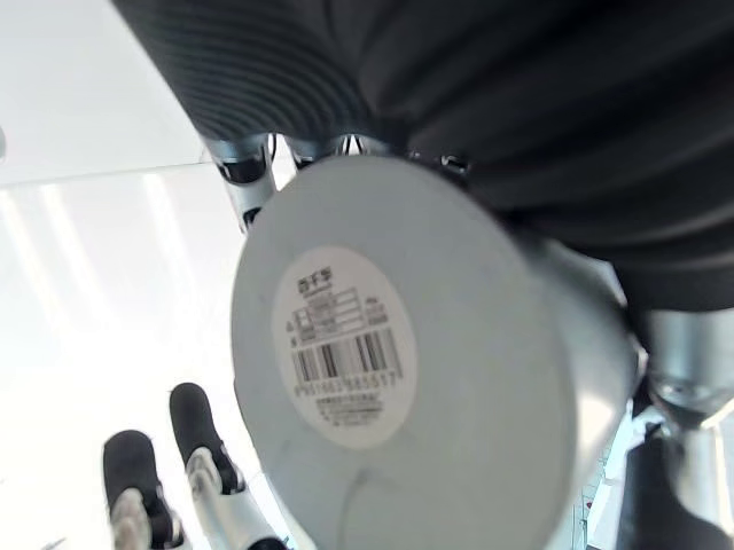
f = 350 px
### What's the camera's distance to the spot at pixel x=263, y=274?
Around 0.078 metres.

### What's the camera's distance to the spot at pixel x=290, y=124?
Around 0.079 metres.

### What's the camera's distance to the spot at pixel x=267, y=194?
Around 0.115 metres.

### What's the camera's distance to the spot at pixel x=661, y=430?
Around 0.075 metres.

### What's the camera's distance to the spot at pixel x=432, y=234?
Around 0.058 metres.

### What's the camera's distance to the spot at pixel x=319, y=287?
Around 0.069 metres.

